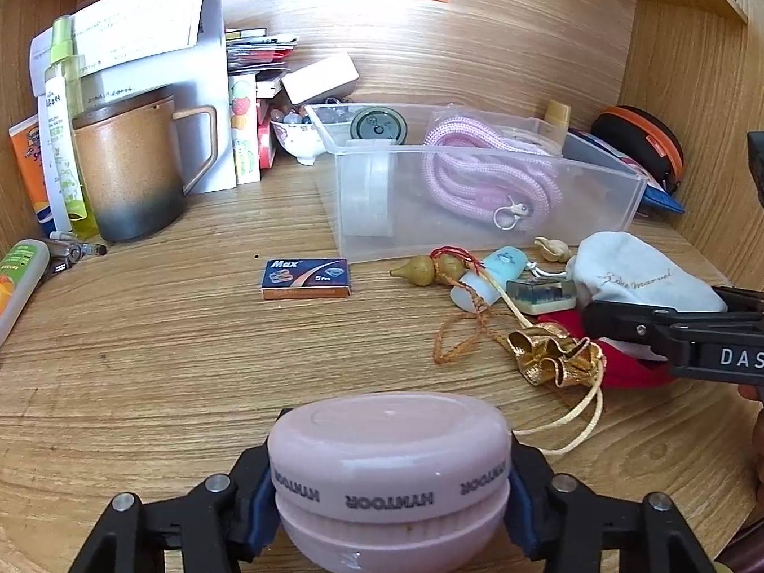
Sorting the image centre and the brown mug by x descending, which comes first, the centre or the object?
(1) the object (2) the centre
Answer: 2
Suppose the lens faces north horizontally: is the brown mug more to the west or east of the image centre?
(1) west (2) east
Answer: 1
